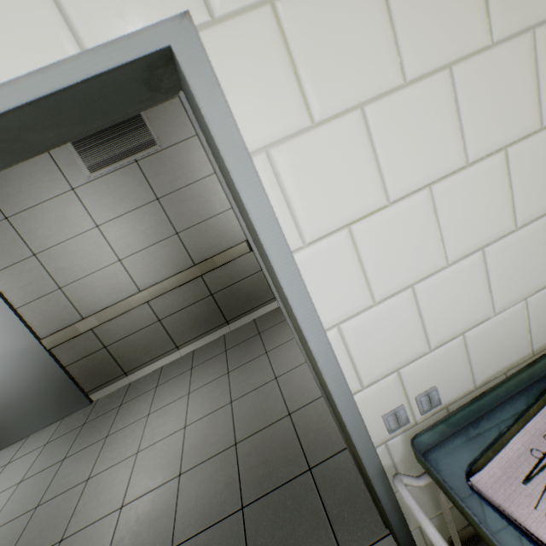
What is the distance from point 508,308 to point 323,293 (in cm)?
67

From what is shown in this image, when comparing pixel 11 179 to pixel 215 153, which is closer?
pixel 215 153

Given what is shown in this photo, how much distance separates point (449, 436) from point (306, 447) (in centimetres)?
134

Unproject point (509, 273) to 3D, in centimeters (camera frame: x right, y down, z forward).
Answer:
(75, 0, 87)

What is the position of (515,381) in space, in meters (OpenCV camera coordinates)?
(0.82, 0.37, 0.93)

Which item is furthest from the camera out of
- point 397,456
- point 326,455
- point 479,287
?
point 326,455

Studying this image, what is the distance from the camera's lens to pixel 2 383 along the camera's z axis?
3.56 meters

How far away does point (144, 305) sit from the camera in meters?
3.79

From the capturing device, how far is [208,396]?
2.96 m

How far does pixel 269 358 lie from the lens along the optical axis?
3.11m

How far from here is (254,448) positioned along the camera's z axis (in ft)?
7.04

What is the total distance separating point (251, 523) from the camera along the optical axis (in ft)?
5.52

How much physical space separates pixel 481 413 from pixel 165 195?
3631 mm

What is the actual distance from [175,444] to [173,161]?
3.14 m

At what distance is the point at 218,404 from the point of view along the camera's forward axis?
277 cm

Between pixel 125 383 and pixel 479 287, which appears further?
pixel 125 383

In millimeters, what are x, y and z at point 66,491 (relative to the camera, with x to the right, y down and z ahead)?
(-1934, 2054, 2562)

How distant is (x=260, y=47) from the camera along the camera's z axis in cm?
57

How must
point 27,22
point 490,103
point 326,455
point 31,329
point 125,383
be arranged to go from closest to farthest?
1. point 27,22
2. point 490,103
3. point 326,455
4. point 31,329
5. point 125,383

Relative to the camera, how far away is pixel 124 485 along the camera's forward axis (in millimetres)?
2346

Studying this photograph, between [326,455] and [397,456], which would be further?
[326,455]

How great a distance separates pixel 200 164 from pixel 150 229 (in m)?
1.07

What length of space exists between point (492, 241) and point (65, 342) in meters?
4.61
